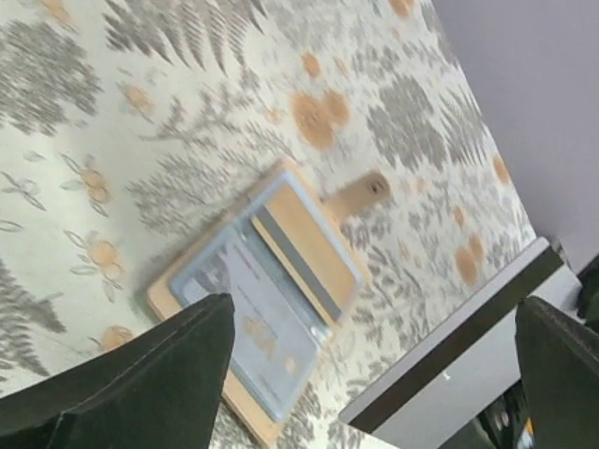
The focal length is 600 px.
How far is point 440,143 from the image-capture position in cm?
61.8

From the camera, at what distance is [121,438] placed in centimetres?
8.9

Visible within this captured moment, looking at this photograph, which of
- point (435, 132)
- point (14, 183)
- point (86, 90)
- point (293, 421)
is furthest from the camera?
point (435, 132)

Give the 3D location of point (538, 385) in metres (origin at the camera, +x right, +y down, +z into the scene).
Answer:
(0.050, 0.034, 0.121)

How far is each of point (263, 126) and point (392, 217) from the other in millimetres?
142

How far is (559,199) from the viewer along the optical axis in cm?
78.7

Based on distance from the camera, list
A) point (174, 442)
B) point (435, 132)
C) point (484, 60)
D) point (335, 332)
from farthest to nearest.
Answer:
point (484, 60)
point (435, 132)
point (335, 332)
point (174, 442)

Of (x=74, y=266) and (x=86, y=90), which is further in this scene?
(x=86, y=90)

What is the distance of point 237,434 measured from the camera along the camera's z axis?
309mm

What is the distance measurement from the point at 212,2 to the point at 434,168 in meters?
0.274

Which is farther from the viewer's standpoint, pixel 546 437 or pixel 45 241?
pixel 45 241

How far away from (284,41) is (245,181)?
0.143 m

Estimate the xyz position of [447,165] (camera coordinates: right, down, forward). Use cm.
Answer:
(15.4, -6.1, 61.0)

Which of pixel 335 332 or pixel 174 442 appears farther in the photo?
pixel 335 332

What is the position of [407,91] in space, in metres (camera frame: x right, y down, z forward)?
(0.111, -0.135, 0.602)

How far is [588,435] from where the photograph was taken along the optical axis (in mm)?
91

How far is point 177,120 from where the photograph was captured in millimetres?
353

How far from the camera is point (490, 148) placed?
2.374ft

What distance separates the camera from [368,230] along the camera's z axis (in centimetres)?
46.1

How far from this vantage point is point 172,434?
0.359 ft

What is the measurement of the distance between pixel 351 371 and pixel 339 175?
0.488ft

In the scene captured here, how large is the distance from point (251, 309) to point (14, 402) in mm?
247

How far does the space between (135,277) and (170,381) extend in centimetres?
19.8
